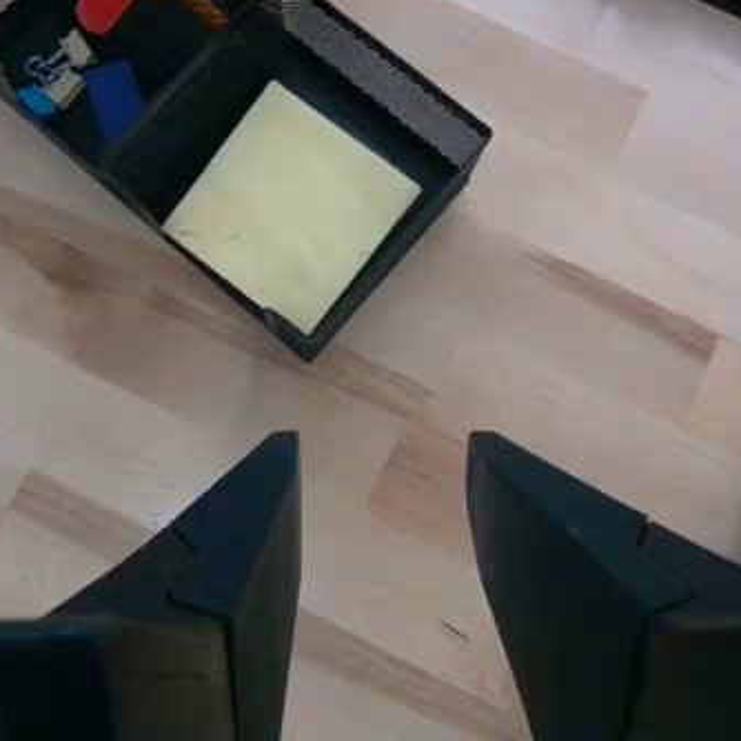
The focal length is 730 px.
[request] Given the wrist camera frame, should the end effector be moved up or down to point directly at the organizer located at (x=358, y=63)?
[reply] That's a move up.
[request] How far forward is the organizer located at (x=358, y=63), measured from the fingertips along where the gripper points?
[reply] Close to 8.3 inches.
